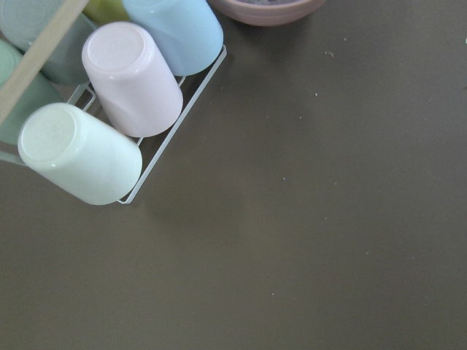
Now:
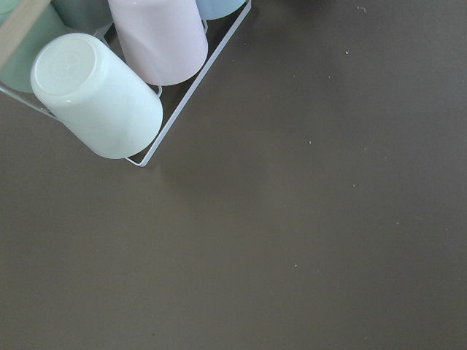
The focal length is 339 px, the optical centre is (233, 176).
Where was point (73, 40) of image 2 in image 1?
[55, 110]
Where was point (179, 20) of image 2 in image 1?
[152, 86]
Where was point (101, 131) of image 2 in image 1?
[84, 186]
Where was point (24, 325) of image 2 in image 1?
out of view
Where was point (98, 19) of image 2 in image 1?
[80, 77]
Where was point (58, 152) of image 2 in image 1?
[50, 192]
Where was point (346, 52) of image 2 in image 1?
[316, 93]
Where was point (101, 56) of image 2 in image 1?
[80, 123]
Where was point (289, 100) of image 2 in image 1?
[263, 140]
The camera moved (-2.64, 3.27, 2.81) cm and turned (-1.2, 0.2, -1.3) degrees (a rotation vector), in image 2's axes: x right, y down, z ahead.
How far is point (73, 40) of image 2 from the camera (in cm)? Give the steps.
Same point in image 1: (55, 110)
Lens distortion: small
With the camera's turn undone = (55, 110) rotated by (1.2, -0.2, 1.3) degrees = (54, 98)
Shift in y = 98 - 40 = 58 px
Pixels from centre = 98 - 176 = -78 px
Depth = (focal length × move down - pixels from centre × move ahead) / shift = (339 × 3.27 - (-78) × 2.81) / 58 = (1108.53 - (-219.18)) / 58 = 1327.71 / 58 = 22.9 cm
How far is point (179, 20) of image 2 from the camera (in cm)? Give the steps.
Same point in image 1: (152, 86)
Lens distortion: small
With the camera's turn undone = (152, 86) rotated by (1.2, -0.2, 1.3) degrees = (152, 76)
Shift in y = 76 - 20 = 56 px
Pixels from centre = 76 - 176 = -100 px
Depth = (focal length × move down - pixels from centre × move ahead) / shift = (339 × 3.27 - (-100) × 2.81) / 56 = (1108.53 - (-281)) / 56 = 1389.53 / 56 = 24.8 cm
